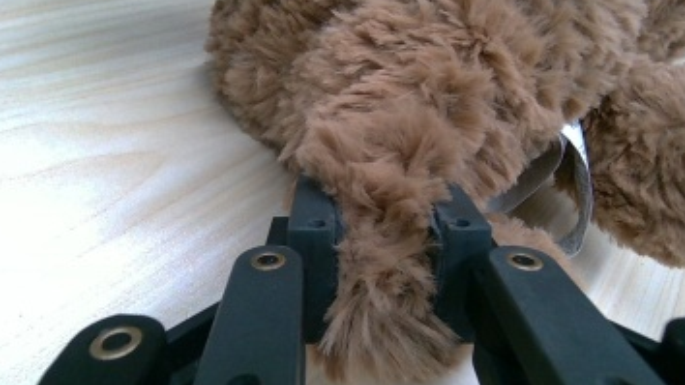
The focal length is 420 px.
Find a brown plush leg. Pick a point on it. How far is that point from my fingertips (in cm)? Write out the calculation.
Where the fingertips would meet: pixel (370, 204), depth ≈ 11.4 cm
Brown plush leg: pixel (666, 126), depth ≈ 12.7 cm
Forward = object depth - fingertip depth = 12.7 - 11.4 = 1.3 cm
Right of the fingertips ≈ 9.1 cm
Down from the fingertips ≈ -2.3 cm
Straight-line distance = √(forward² + right² + down²) = √(1.3² + 9.1² + (-2.3)²) = 9.5 cm
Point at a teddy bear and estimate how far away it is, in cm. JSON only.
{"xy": [413, 57], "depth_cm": 8.9}
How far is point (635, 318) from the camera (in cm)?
15.5
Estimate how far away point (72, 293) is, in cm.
10.2
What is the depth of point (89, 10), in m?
0.165
